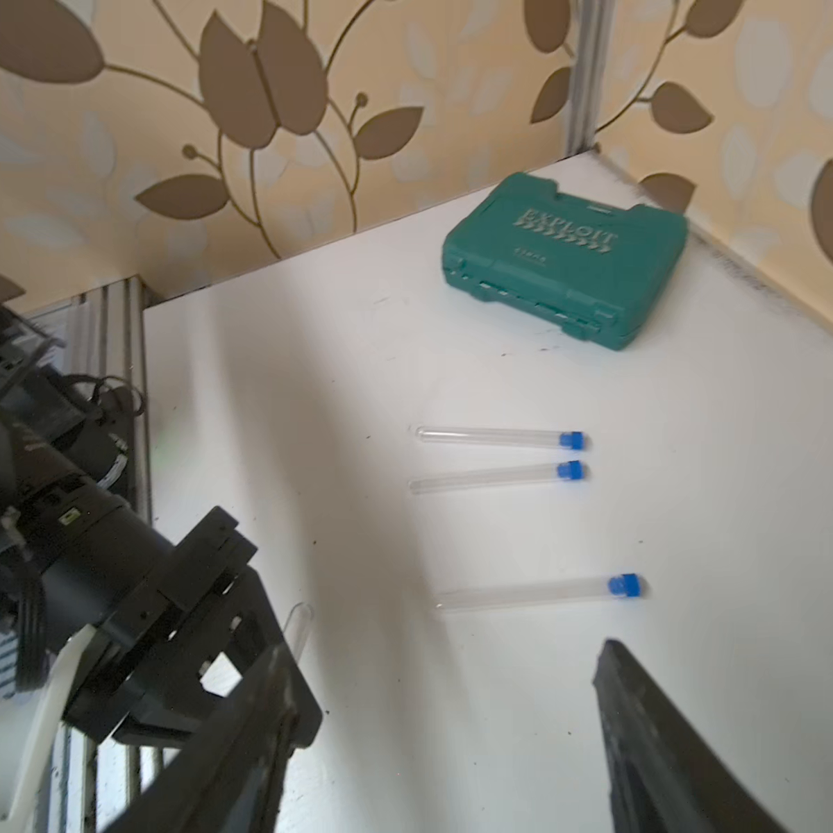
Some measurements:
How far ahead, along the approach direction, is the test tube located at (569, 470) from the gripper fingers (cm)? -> 30.1 cm more.
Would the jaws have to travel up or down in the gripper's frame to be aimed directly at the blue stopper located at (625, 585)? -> You'd move down.
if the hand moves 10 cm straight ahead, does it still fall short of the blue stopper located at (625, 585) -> yes
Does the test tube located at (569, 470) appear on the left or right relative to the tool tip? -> right
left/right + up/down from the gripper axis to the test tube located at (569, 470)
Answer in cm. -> Shift 12.2 cm right and 15.3 cm down.
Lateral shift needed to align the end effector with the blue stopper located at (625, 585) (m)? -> Roughly 0.148 m right.
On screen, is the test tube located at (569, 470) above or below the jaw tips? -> The test tube located at (569, 470) appears above the jaw tips in the frame.
